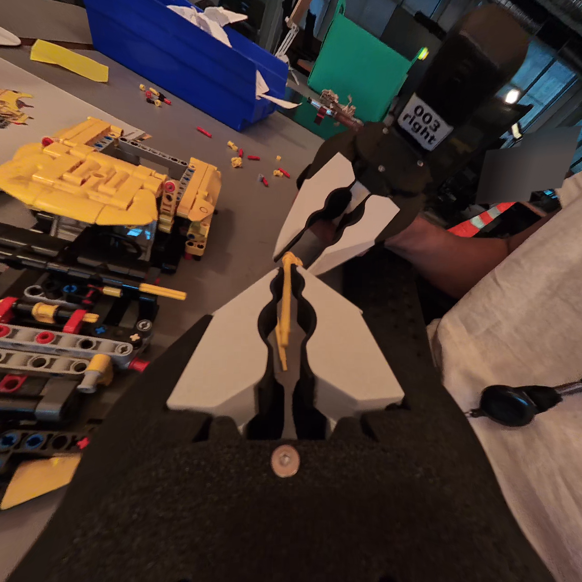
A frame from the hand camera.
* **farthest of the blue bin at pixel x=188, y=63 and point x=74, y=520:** the blue bin at pixel x=188, y=63
